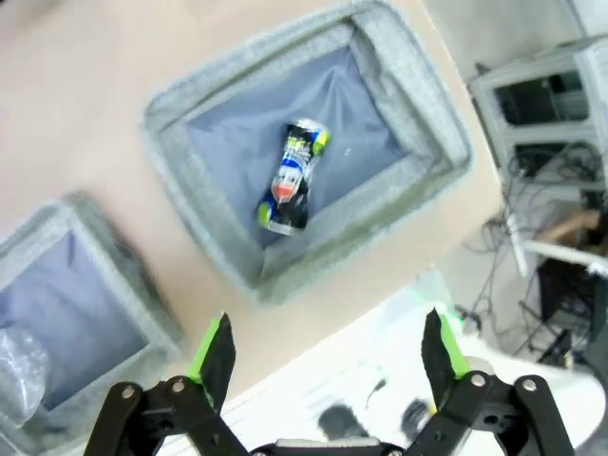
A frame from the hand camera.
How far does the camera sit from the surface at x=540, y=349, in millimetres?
That's 1888 mm.
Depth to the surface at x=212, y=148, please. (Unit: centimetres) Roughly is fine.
It's 34 cm away.
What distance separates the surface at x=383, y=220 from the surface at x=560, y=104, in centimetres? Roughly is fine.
172 cm or so.
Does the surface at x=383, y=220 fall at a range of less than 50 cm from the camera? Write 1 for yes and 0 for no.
1
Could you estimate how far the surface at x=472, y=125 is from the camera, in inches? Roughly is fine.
The surface at x=472, y=125 sits about 18 in away.
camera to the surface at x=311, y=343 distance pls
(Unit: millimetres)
It's roughly 417 mm from the lens.
